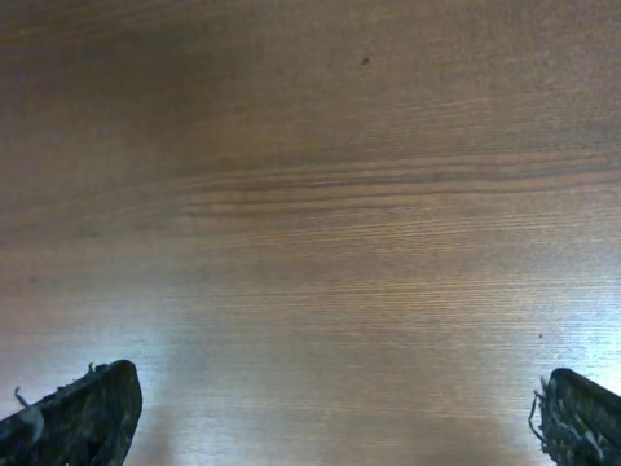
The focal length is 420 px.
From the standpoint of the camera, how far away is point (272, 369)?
373 millimetres

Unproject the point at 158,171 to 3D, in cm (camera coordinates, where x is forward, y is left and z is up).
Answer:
(37.9, 13.2, 5.4)

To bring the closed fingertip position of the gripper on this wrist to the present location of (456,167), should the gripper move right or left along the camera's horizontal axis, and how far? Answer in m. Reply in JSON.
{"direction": "right", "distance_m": 0.102}

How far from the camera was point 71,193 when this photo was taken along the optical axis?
0.408 metres

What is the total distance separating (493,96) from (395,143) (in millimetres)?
78

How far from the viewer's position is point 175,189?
377mm

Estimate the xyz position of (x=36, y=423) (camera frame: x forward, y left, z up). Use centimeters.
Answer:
(6.8, 4.2, -3.0)

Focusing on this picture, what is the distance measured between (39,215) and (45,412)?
41.4 centimetres

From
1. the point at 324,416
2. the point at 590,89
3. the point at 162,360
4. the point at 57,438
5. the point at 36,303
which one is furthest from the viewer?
the point at 36,303

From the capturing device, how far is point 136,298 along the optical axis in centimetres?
40.3

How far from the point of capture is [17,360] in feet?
1.493

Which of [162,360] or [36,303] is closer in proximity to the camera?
[162,360]

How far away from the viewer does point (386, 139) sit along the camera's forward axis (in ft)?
1.047

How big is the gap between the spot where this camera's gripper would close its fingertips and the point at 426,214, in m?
0.243

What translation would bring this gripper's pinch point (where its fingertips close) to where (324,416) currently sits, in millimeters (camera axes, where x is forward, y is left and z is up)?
(271, -5, -125)

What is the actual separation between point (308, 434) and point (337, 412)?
0.036 meters

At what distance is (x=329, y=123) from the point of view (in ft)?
1.083

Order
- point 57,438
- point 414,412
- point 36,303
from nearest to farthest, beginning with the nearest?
point 57,438 < point 414,412 < point 36,303

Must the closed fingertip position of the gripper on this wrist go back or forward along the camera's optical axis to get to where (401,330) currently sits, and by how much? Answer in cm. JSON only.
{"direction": "forward", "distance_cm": 24.1}

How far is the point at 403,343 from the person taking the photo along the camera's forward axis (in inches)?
13.25

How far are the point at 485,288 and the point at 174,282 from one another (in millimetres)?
268

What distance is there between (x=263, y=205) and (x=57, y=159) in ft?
0.678

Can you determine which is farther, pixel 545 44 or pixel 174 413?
pixel 174 413

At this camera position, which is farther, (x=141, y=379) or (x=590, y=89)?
(x=141, y=379)

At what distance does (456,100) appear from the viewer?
30.1 centimetres

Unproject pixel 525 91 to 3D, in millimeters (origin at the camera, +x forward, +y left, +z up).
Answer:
(287, -154, 101)

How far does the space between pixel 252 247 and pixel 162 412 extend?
19.1 cm
